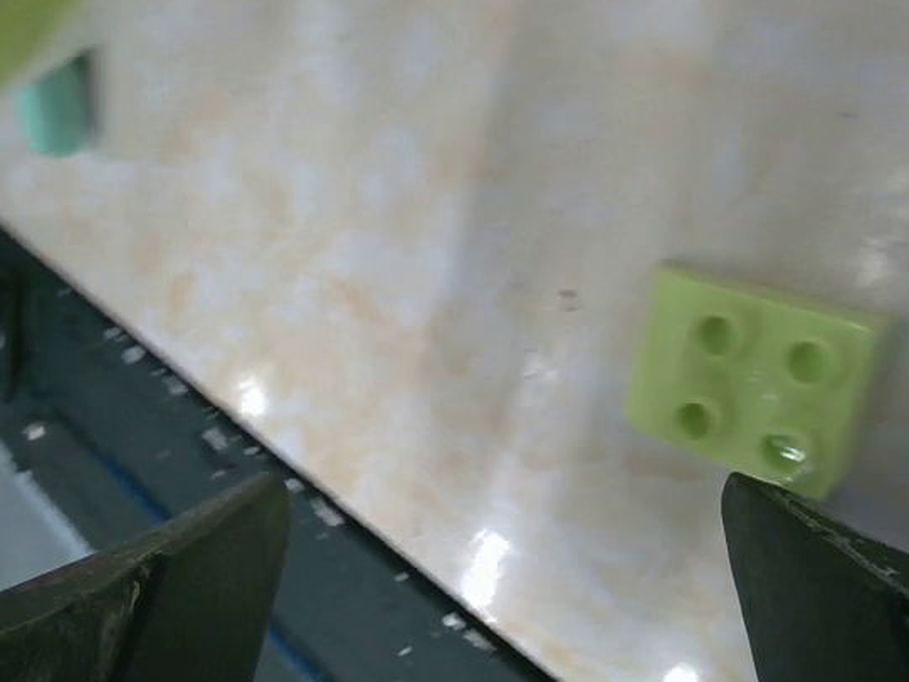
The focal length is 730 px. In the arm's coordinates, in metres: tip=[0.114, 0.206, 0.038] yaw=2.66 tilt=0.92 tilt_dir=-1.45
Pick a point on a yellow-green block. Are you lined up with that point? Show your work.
Yellow-green block: at (761, 382)
Spot straight below the gripper: (586, 454)
Offset right in the picture ≈ 0.046 m
Offset up in the picture ≈ 0.023 m
Picture right, in the arm's axes = (cos(yaw), sin(yaw)) = (cos(2.66), sin(2.66)) = (-0.886, 0.463)
Picture up, in the arm's axes = (-sin(yaw), cos(yaw)) = (-0.463, -0.886)
Move = offset right × picture right + offset up × picture up = 0.046 × (-0.886, 0.463) + 0.023 × (-0.463, -0.886) = (-0.051, 0.001) m
New position = tip + move = (0.114, 0.206) + (-0.051, 0.001) = (0.063, 0.207) m
Length of the move = √((-0.051)² + 0.001²) = 0.051 m
Lined up (within 0.02 m)? 0.051 ≥ 0.02, so no
